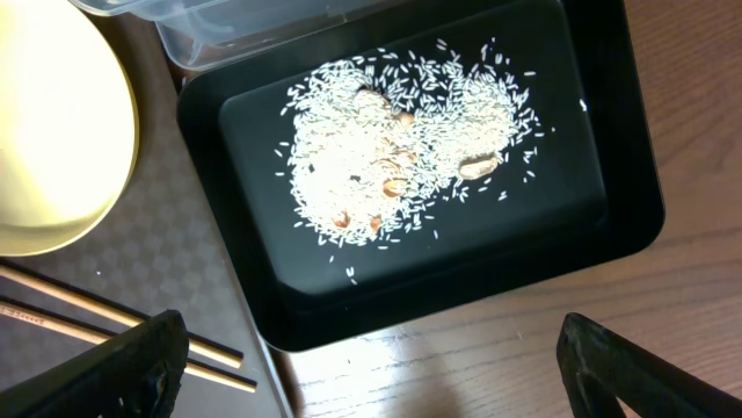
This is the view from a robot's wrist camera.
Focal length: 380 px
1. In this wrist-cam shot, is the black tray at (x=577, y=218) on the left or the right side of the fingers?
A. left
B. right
B
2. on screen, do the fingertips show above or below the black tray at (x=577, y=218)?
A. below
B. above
A
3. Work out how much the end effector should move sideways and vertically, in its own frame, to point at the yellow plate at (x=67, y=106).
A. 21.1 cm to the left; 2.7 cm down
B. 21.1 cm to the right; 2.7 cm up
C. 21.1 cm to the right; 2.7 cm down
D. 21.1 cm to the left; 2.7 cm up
D
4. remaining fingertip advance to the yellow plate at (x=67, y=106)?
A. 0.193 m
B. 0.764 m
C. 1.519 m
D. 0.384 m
A
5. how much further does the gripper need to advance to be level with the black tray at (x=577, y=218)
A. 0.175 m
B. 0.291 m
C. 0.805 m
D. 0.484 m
A
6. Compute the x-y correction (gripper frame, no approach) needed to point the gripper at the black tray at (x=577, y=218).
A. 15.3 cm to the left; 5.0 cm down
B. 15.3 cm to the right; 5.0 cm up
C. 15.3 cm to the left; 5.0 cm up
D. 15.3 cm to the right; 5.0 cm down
D
